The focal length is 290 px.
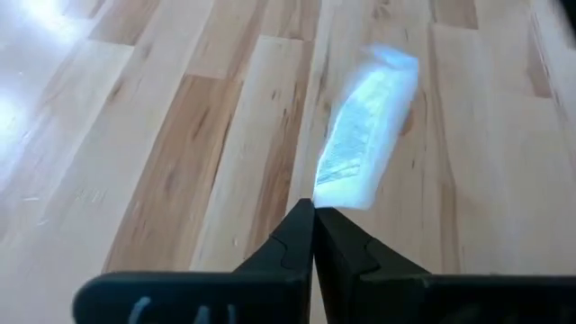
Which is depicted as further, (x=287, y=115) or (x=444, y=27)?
(x=444, y=27)

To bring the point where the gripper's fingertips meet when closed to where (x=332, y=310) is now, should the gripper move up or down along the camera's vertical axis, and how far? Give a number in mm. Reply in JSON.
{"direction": "down", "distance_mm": 21}

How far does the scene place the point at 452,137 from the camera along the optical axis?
0.193 metres

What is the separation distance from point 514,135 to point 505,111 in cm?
2.0

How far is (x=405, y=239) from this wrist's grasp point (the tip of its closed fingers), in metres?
0.077

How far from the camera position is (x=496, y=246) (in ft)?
0.529

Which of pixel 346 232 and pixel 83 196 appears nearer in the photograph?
pixel 346 232

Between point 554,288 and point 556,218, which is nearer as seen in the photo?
point 554,288

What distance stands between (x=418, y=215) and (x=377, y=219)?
0.024 m

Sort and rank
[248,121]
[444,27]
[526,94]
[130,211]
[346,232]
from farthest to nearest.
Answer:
[444,27] → [526,94] → [248,121] → [130,211] → [346,232]

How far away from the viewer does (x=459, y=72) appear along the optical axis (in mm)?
220

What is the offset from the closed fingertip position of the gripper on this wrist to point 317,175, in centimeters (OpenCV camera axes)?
(0.6, -1.3, 6.7)

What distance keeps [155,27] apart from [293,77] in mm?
120

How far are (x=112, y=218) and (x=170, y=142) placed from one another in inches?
2.13

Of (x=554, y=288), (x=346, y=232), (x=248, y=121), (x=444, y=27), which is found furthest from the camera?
(x=444, y=27)

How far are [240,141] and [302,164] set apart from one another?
0.042 metres

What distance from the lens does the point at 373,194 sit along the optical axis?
0.565 feet

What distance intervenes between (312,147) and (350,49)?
95mm

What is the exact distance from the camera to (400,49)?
22.8 cm

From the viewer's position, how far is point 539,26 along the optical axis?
245 millimetres

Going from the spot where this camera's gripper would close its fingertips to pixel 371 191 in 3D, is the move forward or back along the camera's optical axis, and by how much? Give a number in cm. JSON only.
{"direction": "forward", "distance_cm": 6.4}

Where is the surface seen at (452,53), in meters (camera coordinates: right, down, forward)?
(0.128, -0.088, 0.229)

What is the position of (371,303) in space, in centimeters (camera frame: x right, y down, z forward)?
(1.5, 2.6, 5.5)

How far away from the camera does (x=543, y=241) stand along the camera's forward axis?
0.163m

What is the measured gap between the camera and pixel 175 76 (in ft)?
0.679

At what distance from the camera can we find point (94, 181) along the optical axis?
0.169 metres

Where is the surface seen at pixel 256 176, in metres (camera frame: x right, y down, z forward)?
(-0.020, 0.007, 0.174)
